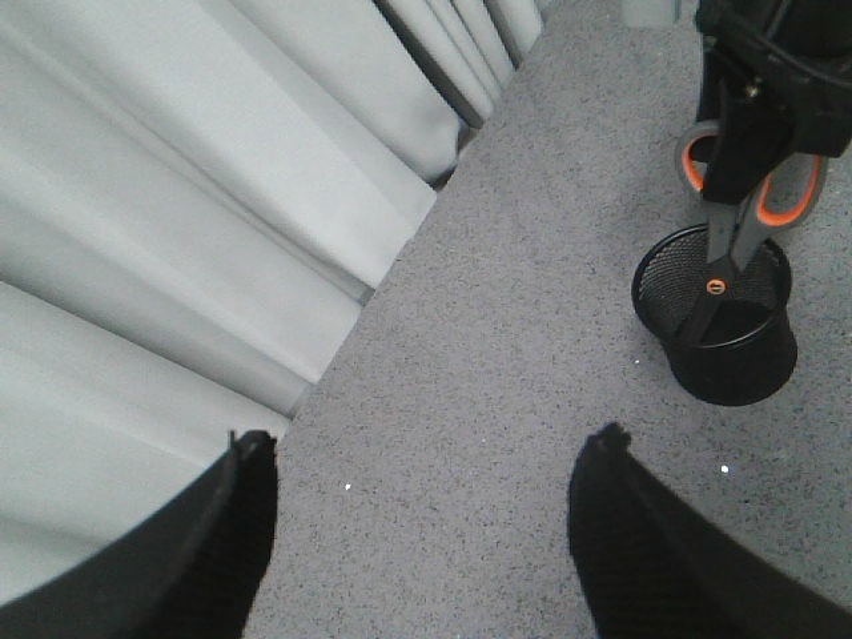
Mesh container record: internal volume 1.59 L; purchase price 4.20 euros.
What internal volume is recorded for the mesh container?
1.59 L
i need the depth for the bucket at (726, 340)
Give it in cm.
37.8 centimetres
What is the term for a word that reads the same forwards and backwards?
Such a word is called a palindrome.
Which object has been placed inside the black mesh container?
A pair of scissors is inside the black mesh container.
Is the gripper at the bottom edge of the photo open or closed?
The gripper is open, with a wide gap between its two fingers.
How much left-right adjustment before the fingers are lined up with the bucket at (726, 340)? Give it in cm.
right: 17.5 centimetres
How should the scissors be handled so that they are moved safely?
They should be grasped by the handles, with the blades kept pointing downward.
